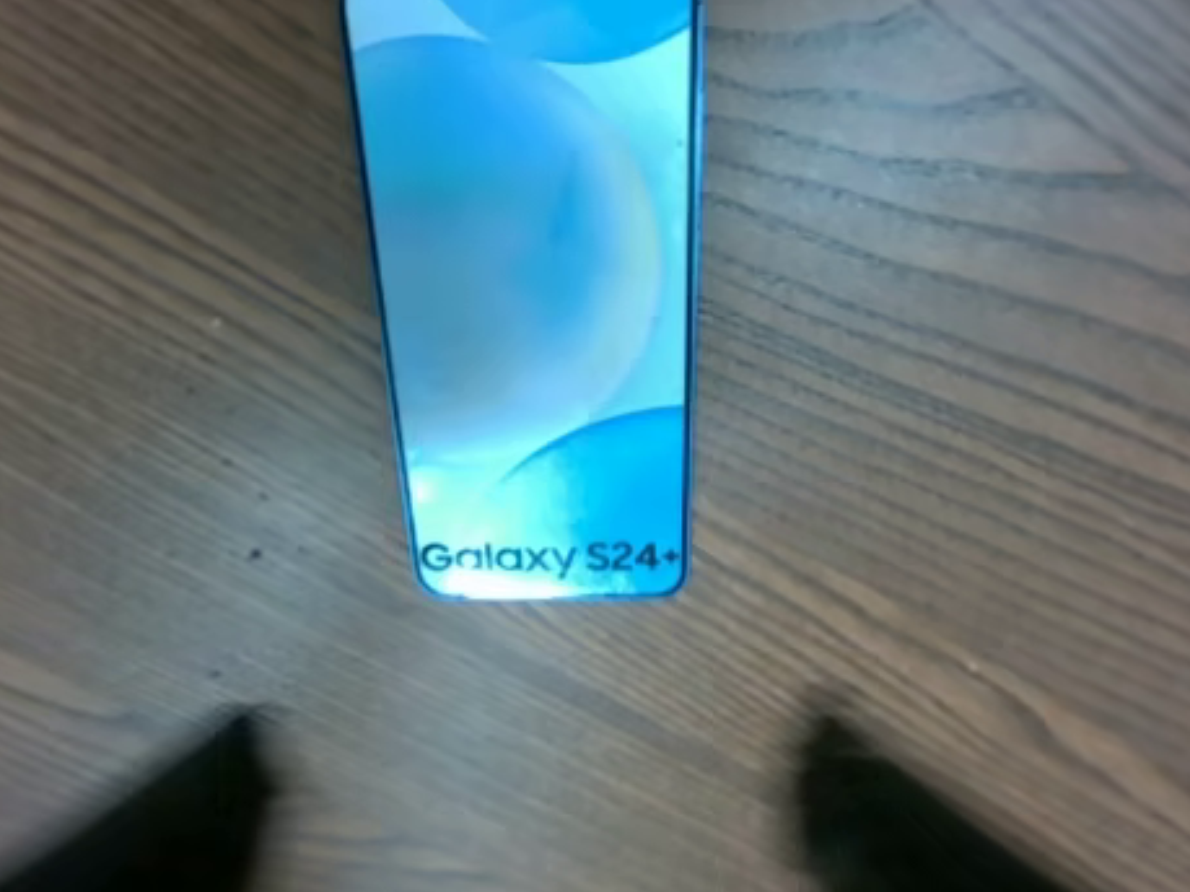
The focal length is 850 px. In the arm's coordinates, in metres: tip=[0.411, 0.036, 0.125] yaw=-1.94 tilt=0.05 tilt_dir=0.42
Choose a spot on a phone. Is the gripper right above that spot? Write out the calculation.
Phone: pixel (527, 84)
Where the gripper would land: (566, 390)
Gap right in the picture: about -0.009 m
Gap up in the picture: about 0.068 m
Picture right, in the arm's axes = (cos(yaw), sin(yaw)) = (cos(-1.94), sin(-1.94)) = (-0.361, -0.933)
Picture up, in the arm's axes = (-sin(yaw), cos(yaw)) = (0.933, -0.361)
Move = gap right * picture right + gap up * picture up = -0.009 * (-0.361, -0.933) + 0.068 * (0.933, -0.361) = (0.067, -0.016) m
New position = tip + move = (0.411, 0.036) + (0.067, -0.016) = (0.478, 0.020) m
Length of the move = sqrt(0.067^2 + (-0.016)^2) = 0.069 m
Lined up (within 0.02 m)? 0.069 >= 0.02, so no
